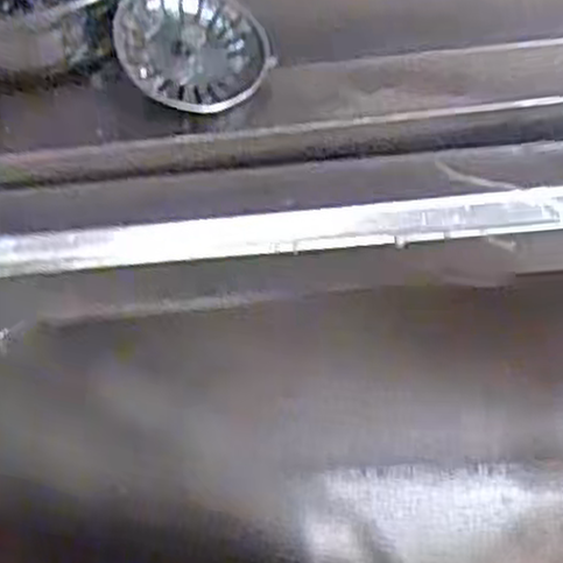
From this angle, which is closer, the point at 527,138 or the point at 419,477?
the point at 527,138

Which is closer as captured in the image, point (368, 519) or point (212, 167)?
point (212, 167)

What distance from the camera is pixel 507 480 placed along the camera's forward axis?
533 mm

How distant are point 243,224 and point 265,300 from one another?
0.04 metres

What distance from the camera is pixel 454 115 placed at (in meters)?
0.45

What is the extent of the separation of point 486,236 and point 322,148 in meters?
0.09

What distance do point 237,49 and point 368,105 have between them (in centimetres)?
7.6

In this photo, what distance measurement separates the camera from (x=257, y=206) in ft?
1.42

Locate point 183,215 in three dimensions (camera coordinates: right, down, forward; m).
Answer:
(-0.046, -0.031, 0.436)

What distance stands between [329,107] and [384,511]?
0.751 ft

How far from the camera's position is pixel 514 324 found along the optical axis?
439 millimetres

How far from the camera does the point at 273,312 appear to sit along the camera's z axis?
422 millimetres

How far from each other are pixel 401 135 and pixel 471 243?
66 millimetres

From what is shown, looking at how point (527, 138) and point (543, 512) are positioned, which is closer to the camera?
point (527, 138)

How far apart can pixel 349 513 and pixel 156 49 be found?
272 mm

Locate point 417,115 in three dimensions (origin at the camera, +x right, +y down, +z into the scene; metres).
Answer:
(0.067, -0.081, 0.449)

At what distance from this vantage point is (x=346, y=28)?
1190mm

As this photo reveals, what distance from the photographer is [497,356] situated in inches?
18.45

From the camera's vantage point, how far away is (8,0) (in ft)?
1.47

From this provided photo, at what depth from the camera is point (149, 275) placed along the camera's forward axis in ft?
1.37

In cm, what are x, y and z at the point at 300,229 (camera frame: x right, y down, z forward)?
(0.9, -2.4, 42.6)
